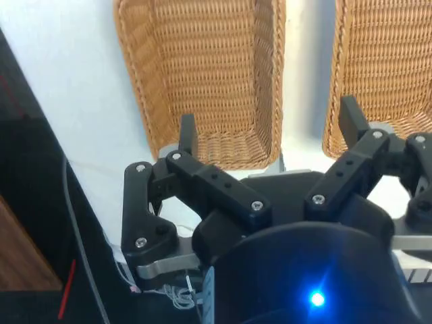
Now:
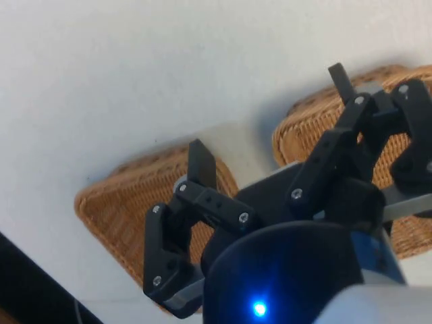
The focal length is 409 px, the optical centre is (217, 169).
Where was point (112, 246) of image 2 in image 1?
[134, 66]
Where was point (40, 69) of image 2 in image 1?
out of view
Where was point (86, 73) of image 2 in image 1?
out of view
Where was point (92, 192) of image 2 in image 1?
out of view
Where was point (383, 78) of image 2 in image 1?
out of view
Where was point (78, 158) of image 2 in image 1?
out of view
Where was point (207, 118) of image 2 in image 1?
out of view
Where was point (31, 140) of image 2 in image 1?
out of view
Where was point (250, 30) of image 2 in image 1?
out of view
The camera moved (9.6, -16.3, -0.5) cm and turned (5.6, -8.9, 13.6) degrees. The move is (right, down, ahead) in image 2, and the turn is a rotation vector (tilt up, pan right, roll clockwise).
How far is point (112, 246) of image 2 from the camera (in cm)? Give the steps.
In image 1: (134, 66)
Lens distortion: small
Without the rotation = (134, 66) rotated by (-5.6, 8.9, -13.6) degrees = (183, 123)
Parallax in y = 123 - 246 = -123 px
Pixels from centre = 123 - 169 = -46 px
Depth = (focal length * move down - pixels from centre * move ahead) / parallax = (409 * (-16.3) - (-46) * (-0.5)) / (-123) = (-6666.7 - 23) / (-123) = -6689.7 / (-123) = 54.4 cm
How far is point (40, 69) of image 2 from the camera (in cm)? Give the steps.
In image 1: out of view, so can't triangulate
Depth ≈ 45.3 cm
